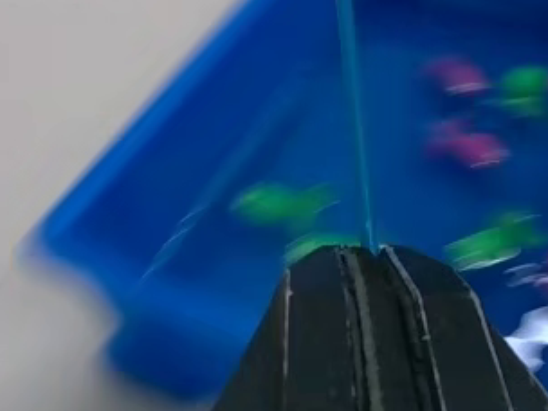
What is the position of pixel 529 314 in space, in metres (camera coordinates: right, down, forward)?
(0.096, 0.041, 0.259)

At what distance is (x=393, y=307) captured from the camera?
70 mm

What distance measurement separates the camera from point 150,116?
0.892ft

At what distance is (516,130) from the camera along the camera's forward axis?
0.33 metres

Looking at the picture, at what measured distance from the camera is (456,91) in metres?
0.35

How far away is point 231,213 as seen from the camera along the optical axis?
303 mm

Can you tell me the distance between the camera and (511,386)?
6.3cm

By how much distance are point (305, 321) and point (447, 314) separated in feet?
0.05

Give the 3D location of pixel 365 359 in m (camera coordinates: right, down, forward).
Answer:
(0.008, 0.014, 0.064)

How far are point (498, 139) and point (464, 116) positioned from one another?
0.02 m

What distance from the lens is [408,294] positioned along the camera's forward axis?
2.81 inches

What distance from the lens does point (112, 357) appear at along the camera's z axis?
0.28 metres

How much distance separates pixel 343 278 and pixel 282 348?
1.1 centimetres

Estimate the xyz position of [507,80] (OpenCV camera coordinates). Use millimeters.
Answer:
(117, -63, 348)

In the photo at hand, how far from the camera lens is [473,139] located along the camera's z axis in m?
0.32
